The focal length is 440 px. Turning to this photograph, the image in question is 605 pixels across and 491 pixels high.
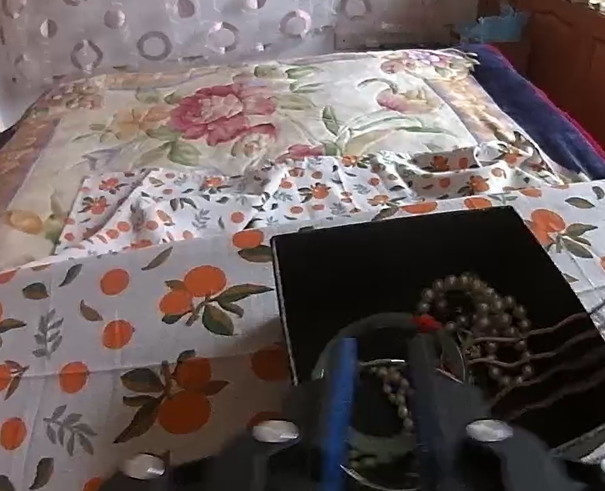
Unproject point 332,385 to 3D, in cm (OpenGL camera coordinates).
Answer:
(0.6, -3.1, -9.3)

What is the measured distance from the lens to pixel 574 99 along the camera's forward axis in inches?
54.70

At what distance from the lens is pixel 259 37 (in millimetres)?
1844

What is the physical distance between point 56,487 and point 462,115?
1.036 meters

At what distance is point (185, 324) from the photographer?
0.786 feet

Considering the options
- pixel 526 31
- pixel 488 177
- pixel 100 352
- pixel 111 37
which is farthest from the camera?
pixel 111 37

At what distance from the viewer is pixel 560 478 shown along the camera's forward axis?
58 mm

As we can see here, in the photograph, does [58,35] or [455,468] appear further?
[58,35]

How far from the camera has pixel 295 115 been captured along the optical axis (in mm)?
978

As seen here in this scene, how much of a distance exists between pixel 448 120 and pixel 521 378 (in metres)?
0.868

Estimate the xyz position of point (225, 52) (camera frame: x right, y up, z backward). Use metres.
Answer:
(-0.383, 0.881, -1.860)

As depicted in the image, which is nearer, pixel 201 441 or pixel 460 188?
pixel 201 441

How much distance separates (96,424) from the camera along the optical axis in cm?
19.5

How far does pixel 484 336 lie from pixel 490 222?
0.059 metres

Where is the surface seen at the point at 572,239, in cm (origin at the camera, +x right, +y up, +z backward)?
(19.0, 0.4, -26.6)

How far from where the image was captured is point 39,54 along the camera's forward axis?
63.58 inches

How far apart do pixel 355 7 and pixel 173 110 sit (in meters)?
1.212

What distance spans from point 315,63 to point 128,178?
2.184ft

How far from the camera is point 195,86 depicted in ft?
3.734

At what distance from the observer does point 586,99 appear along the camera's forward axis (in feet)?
4.362

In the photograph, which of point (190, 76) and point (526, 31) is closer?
point (190, 76)

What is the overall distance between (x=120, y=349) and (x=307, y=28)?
1.942m

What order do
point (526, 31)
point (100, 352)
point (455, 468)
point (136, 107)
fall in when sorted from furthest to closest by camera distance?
point (526, 31) → point (136, 107) → point (100, 352) → point (455, 468)
